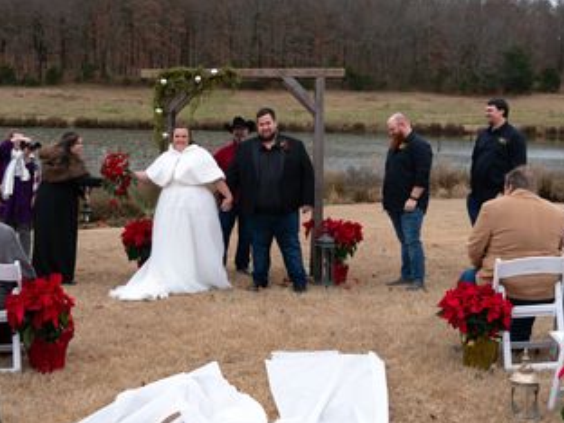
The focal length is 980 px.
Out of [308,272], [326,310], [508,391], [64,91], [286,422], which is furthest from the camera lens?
[64,91]

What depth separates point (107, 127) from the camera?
45.4 metres

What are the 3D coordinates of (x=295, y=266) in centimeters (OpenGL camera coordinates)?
(14, -58, -1044)

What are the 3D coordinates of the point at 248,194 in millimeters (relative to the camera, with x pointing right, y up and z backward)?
(-354, 182, -10354)

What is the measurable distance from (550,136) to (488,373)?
4256cm

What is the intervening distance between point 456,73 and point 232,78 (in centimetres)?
6147

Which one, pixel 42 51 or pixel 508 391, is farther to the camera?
pixel 42 51

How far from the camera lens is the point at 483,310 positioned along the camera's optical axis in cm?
706

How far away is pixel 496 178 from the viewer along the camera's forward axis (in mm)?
10559

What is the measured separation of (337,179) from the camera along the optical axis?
24.0 metres

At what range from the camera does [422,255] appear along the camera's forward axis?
10834 mm

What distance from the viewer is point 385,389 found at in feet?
21.2

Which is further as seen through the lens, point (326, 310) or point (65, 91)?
point (65, 91)

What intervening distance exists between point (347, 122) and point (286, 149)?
3906 centimetres

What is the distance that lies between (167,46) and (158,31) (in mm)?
1476

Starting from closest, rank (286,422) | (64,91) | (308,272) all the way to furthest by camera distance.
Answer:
(286,422) < (308,272) < (64,91)

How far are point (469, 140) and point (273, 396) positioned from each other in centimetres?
4032

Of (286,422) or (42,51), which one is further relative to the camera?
(42,51)

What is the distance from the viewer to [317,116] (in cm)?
1118

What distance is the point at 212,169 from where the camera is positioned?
34.5 ft

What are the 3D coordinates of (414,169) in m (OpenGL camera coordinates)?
(1.40, 0.45, -10.49)

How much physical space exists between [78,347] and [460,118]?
160ft

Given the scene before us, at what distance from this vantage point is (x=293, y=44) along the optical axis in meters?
71.5
